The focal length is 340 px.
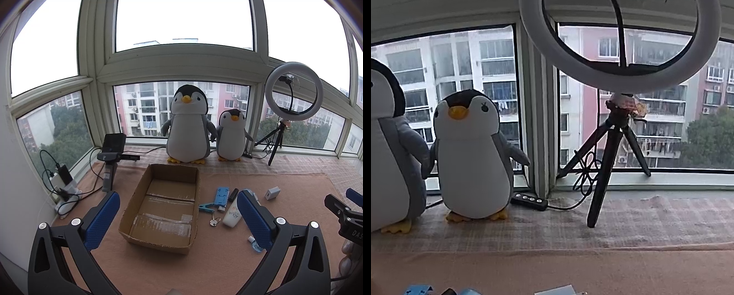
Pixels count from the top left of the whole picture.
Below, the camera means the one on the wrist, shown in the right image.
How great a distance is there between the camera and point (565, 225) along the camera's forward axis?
544 millimetres

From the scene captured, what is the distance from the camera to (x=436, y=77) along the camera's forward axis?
58.5 cm

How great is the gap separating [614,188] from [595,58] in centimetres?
25.0

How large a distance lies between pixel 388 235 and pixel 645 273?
416 mm

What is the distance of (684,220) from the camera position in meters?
0.563

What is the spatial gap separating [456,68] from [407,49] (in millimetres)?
97

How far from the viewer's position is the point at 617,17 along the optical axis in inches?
17.36

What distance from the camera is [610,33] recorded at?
568 millimetres

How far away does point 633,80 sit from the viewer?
18.75 inches

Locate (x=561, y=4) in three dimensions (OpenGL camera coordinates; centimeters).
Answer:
(1.9, 22.2, -49.3)

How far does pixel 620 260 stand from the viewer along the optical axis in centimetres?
46.4

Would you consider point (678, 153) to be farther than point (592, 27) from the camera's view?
Yes

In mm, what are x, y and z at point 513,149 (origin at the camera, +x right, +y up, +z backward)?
(-63, -3, -549)

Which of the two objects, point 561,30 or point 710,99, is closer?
point 561,30

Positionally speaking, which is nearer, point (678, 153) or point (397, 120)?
point (397, 120)

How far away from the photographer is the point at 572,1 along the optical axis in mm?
490

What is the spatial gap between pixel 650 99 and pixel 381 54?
1.660 feet

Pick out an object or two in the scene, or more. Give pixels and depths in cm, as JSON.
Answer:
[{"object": "tripod", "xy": [619, 17], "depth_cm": 44.0}]
